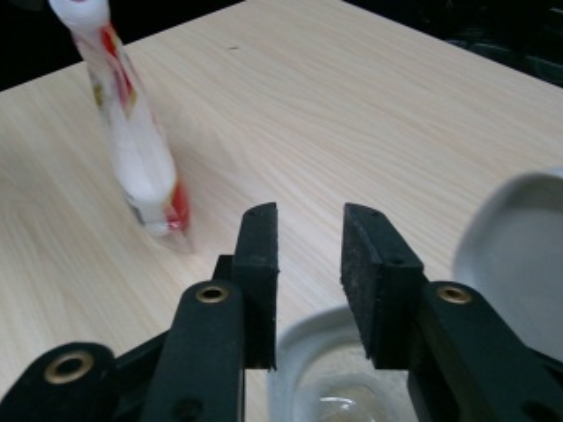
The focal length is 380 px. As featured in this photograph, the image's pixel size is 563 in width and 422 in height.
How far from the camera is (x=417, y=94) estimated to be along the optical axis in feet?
1.417

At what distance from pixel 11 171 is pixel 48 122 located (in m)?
0.075

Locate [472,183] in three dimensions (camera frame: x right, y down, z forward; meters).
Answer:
(0.171, -0.024, 0.343)

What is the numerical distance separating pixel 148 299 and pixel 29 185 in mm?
175

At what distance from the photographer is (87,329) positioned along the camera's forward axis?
0.256m

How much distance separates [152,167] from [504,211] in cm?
19.4

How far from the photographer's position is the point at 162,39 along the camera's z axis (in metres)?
0.517

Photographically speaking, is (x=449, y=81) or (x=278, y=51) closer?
(x=449, y=81)

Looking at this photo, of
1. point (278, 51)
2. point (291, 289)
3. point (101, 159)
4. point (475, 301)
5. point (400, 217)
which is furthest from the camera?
point (278, 51)

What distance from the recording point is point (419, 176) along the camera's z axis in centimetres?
34.8

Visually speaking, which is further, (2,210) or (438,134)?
(438,134)

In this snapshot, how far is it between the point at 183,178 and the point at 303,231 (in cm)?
12.2

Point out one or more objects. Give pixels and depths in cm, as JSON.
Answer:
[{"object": "pouch", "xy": [138, 159], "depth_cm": 23.3}]

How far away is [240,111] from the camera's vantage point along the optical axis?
0.411 metres

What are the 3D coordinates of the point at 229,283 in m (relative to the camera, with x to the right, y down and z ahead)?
(-0.010, 0.014, 0.074)

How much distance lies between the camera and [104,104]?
21.4 centimetres

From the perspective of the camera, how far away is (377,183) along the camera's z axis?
343 millimetres

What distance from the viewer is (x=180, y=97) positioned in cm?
42.9
